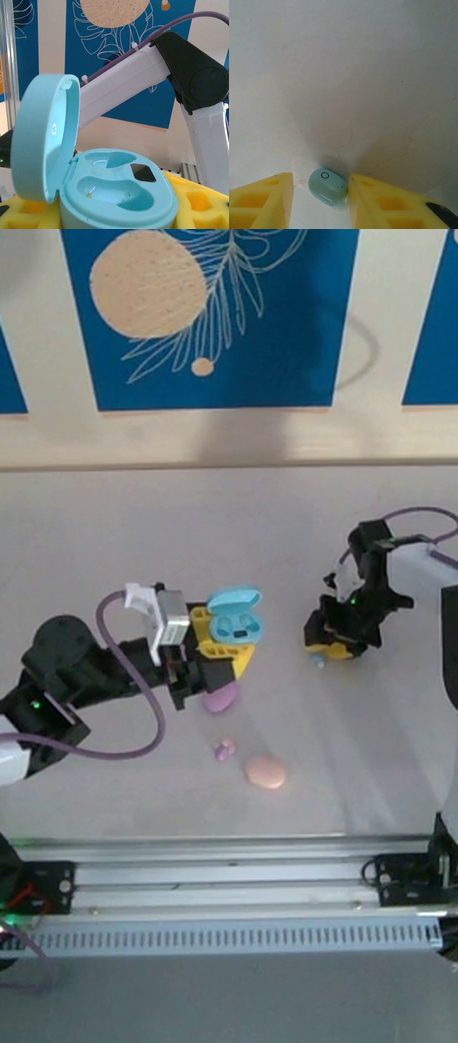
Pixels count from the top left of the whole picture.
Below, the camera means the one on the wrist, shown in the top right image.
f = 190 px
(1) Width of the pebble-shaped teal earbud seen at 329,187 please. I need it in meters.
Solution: It's about 0.015 m across.
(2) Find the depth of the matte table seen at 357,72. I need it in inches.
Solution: Close to 2.7 in.
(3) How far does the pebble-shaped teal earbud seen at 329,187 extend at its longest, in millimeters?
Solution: I make the pebble-shaped teal earbud seen at 329,187 about 22 mm.
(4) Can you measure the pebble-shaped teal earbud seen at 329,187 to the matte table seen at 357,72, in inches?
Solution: Looks like 2.3 in.
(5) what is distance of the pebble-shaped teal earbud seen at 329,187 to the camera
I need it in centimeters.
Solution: Maybe 9.2 cm.
